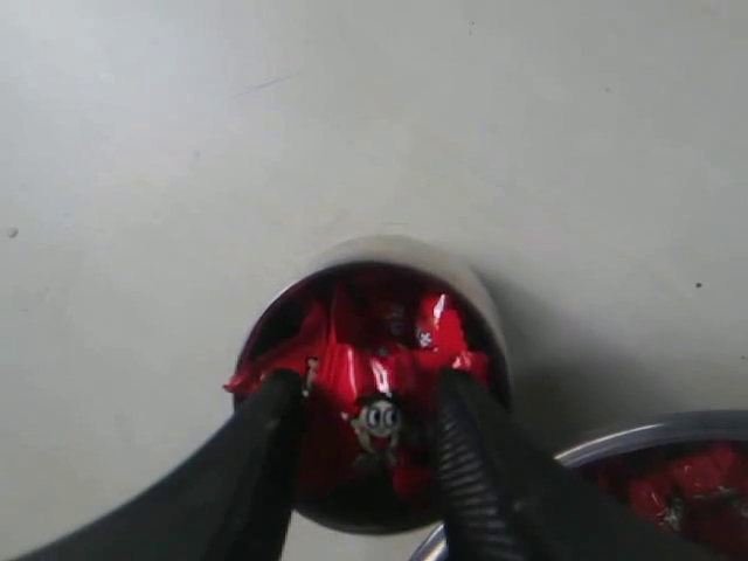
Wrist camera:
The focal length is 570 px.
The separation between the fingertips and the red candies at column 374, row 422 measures 0.9 cm.
